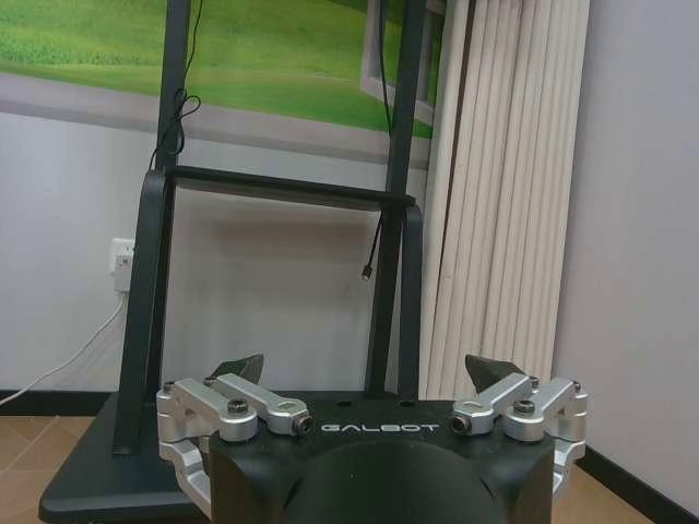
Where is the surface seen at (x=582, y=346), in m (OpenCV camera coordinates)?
(0.590, 0.202, 1.054)

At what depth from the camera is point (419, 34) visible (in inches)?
39.04

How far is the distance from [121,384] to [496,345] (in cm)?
83.9

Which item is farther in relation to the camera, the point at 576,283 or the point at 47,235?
the point at 576,283

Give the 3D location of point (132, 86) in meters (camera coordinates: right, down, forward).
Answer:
(-0.488, -0.412, 0.974)

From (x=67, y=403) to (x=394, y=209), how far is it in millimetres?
892

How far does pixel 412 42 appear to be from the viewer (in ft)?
3.252

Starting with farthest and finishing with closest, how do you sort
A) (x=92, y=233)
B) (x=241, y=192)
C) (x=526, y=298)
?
(x=526, y=298) > (x=92, y=233) > (x=241, y=192)

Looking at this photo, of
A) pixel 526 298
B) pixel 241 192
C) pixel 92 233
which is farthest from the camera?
pixel 526 298

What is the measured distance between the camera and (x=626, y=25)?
3.241 feet

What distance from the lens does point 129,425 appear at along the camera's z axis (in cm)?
72.7

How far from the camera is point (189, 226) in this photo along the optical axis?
1.031 m

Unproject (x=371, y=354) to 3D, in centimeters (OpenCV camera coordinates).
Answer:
(6.6, 21.8, 105.0)

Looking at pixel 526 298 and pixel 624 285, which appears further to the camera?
pixel 526 298

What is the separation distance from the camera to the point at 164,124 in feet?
2.849

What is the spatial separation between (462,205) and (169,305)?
74.7cm

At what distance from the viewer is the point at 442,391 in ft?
3.425

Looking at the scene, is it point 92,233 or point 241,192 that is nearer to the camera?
point 241,192

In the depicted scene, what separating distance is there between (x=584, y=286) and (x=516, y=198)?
0.282 m

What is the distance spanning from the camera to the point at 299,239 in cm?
108.9

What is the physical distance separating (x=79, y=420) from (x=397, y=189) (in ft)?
3.028

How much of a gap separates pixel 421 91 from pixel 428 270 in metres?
0.477

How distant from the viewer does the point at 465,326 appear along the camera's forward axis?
1047 millimetres
